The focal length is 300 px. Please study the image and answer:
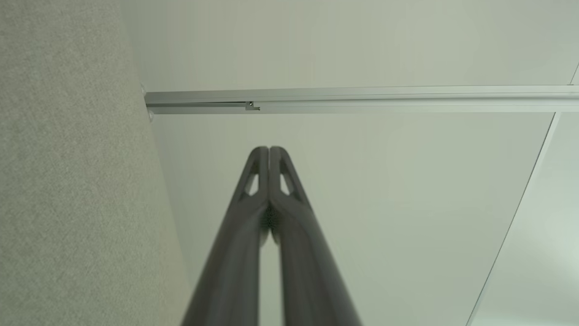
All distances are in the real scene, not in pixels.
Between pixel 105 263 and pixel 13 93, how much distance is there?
0.527ft

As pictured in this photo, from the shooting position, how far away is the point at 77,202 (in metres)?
0.222

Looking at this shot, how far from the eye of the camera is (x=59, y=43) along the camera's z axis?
0.651 ft

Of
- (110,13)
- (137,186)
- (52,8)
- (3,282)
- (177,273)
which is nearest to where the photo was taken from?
(3,282)

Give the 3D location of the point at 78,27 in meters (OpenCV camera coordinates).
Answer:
(-0.169, -0.107, 0.220)

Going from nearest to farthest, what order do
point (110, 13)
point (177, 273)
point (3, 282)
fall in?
1. point (3, 282)
2. point (110, 13)
3. point (177, 273)

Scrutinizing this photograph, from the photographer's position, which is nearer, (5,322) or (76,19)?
(5,322)

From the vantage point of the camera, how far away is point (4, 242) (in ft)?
0.527

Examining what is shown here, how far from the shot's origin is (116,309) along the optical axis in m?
0.276

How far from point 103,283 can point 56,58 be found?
0.188 metres

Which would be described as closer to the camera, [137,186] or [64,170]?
[64,170]

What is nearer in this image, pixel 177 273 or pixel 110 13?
pixel 110 13

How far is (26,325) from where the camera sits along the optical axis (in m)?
0.177

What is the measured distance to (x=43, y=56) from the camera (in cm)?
18.4

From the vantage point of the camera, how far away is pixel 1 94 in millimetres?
155

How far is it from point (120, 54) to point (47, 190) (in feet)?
0.532

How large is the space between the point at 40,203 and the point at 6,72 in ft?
0.275

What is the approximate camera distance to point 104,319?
257 mm

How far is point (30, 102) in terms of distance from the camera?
0.175 metres

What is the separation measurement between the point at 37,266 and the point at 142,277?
0.158 metres

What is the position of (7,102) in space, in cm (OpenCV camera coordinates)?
(-16.4, -3.4, 15.9)

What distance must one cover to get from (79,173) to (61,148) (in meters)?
0.027

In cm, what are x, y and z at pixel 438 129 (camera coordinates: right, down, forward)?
(34.3, -7.8, 70.1)
